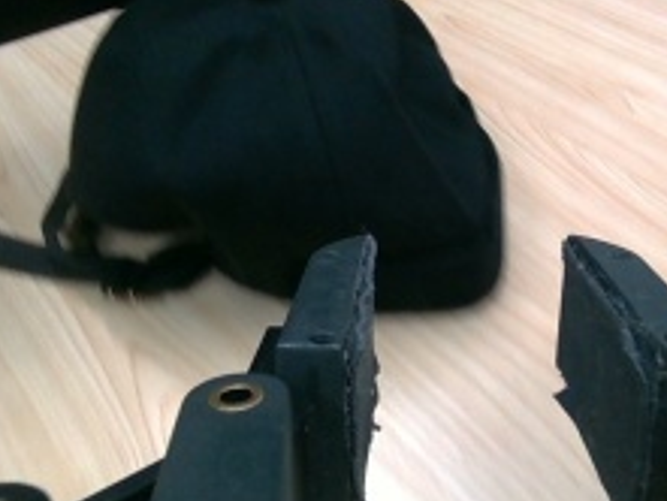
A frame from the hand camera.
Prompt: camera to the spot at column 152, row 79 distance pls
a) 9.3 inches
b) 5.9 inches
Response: a

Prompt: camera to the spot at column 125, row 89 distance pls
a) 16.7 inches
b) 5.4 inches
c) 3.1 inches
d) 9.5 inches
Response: d

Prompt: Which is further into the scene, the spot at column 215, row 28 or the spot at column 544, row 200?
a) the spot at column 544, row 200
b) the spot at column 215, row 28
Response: a

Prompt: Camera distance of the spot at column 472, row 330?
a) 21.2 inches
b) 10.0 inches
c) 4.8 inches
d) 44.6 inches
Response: b

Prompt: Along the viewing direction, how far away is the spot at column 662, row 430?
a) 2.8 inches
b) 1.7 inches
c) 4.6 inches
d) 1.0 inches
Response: a

